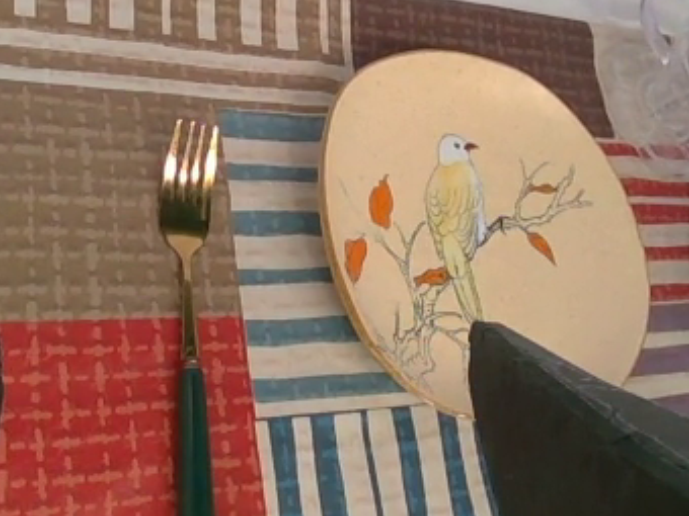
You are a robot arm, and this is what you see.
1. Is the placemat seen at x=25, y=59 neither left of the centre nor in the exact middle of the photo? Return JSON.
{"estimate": "no"}
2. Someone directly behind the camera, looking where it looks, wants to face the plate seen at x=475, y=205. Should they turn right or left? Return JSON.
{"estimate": "right"}
